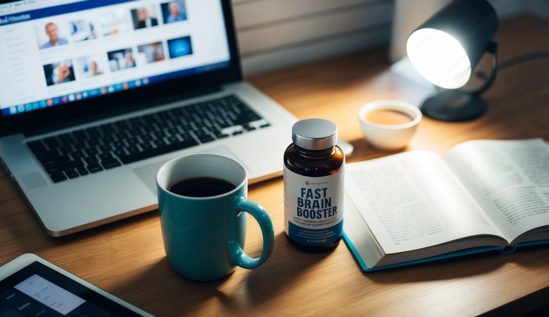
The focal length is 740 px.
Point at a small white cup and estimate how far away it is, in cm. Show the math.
Pixel: (389, 130)
Edge pixels: (360, 128), (420, 120)
Size in pixels = sqrt((420 - 360)^2 + (128 - 120)^2) = 61 px
Physical size ≈ 6.4 cm
Distance from the camera = focal length * physical size / size in pixels = 740 * 6.4 / 61 = 77.6 cm
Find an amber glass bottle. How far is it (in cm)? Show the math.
Pixel: (313, 186)
Edge pixels: (313, 119), (313, 251)
Size in pixels = 251 - 119 = 132 px
Physical size ≈ 11.1 cm
Distance from the camera = focal length * physical size / size in pixels = 740 * 11.1 / 132 = 62.2 cm
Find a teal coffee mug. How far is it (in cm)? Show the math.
Pixel: (208, 216)
Edge pixels: (187, 155), (227, 274)
Size in pixels = sqrt((227 - 187)^2 + (274 - 155)^2) = 126 px
Physical size ≈ 10.4 cm
Distance from the camera = focal length * physical size / size in pixels = 740 * 10.4 / 126 = 61.1 cm
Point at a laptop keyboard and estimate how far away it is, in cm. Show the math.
Pixel: (142, 136)
Edge pixels: (38, 159), (255, 113)
Size in pixels = sqrt((255 - 38)^2 + (159 - 113)^2) = 222 px
Physical size ≈ 23.7 cm
Distance from the camera = focal length * physical size / size in pixels = 740 * 23.7 / 222 = 79.0 cm
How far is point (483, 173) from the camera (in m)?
0.73
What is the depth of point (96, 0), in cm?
79.0
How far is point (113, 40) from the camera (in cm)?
81.0
